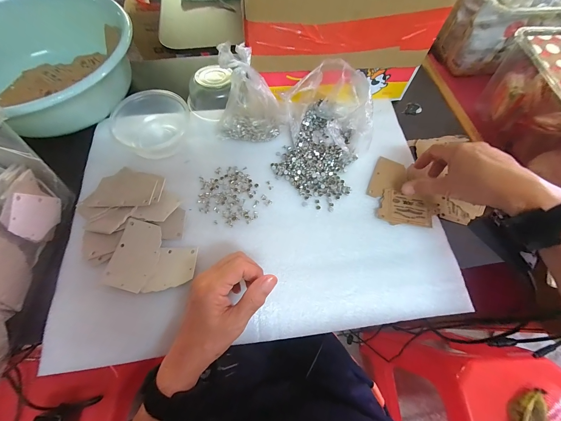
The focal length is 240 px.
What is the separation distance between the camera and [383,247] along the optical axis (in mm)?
340

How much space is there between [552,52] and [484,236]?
34.4 cm

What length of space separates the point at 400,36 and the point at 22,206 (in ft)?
1.769

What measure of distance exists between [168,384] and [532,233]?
384 millimetres

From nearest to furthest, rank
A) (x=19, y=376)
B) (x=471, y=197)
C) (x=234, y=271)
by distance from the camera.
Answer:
(x=234, y=271) → (x=471, y=197) → (x=19, y=376)

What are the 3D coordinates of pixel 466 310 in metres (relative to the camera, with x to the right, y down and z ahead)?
(0.234, 0.126, 0.307)

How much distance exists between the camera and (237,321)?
9.46 inches

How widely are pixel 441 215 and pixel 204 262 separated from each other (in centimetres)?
35.3

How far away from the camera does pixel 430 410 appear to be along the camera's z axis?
0.873m

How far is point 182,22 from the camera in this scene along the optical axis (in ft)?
2.253

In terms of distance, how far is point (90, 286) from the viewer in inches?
11.79

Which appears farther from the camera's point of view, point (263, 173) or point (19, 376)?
point (19, 376)

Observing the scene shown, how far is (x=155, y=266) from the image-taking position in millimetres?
311

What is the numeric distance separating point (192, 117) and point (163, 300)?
29.8 centimetres

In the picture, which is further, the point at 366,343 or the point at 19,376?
the point at 366,343

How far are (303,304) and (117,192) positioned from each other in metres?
0.295

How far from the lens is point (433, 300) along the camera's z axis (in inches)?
12.40

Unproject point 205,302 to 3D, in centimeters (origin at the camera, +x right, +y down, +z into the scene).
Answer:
(-7.4, 9.0, 23.9)

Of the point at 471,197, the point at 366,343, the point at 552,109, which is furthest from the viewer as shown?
the point at 366,343

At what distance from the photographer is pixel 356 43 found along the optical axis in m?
0.368

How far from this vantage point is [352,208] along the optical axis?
0.359 meters

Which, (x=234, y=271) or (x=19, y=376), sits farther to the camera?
(x=19, y=376)

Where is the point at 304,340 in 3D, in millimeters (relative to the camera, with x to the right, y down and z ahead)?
(43, 234, 438)
